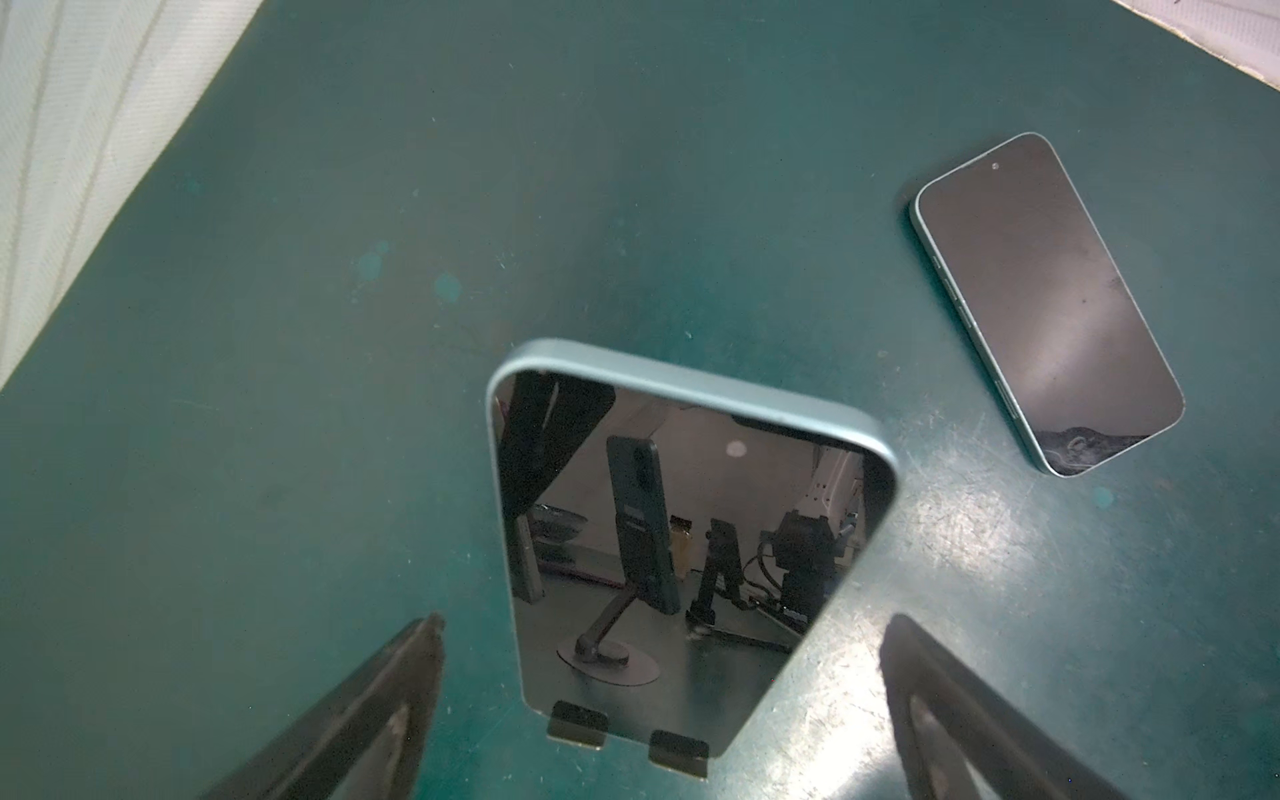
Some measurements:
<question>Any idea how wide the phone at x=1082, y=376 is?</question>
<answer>Approximately 7.8 centimeters.</answer>
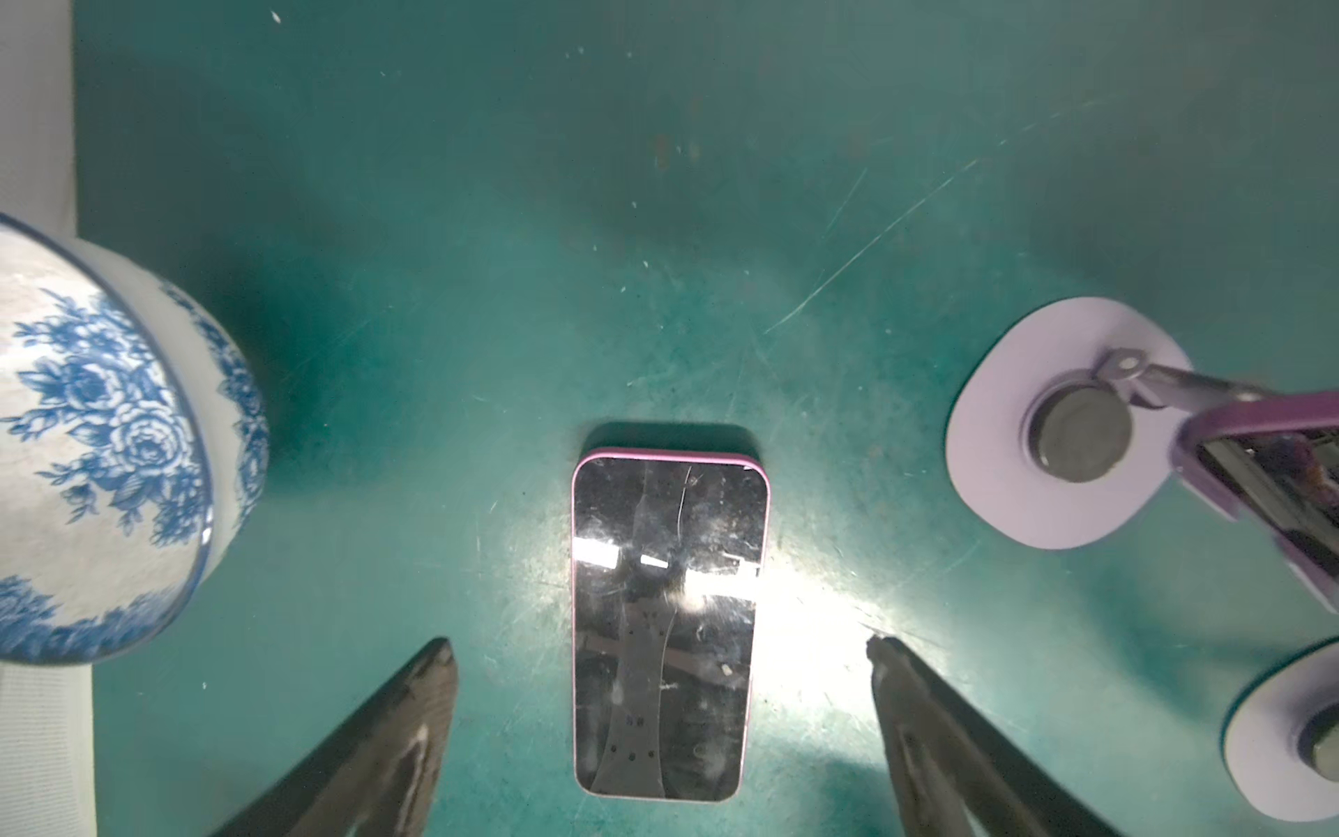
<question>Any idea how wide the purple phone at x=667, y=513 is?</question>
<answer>Approximately 6.9 centimeters.</answer>
